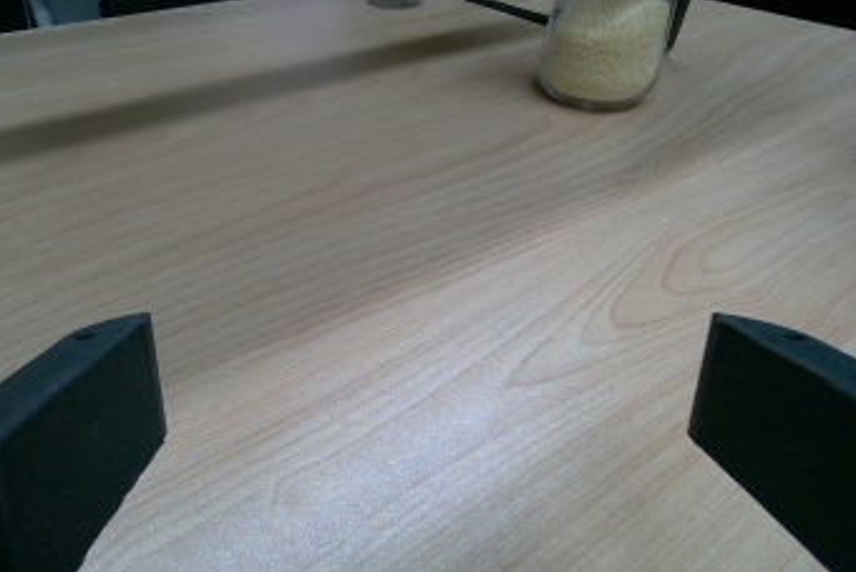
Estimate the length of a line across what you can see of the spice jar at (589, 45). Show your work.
Real size ≈ 8.9 cm
Edges: (544, 37), (660, 59)
Apparent size = √((660 - 544)² + (59 - 37)²) = 118 px
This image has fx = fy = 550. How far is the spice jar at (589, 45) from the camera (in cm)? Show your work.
Depth = focal length · real size / apparent size = 550 · 8.9 / 118 = 41.5 cm
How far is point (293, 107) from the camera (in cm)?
43.5
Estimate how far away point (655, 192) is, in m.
0.339
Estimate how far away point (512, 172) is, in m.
0.357
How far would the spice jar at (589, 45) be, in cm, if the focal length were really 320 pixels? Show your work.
Depth = focal length · real size / apparent size = 320 · 8.9 / 118 = 24.1 cm
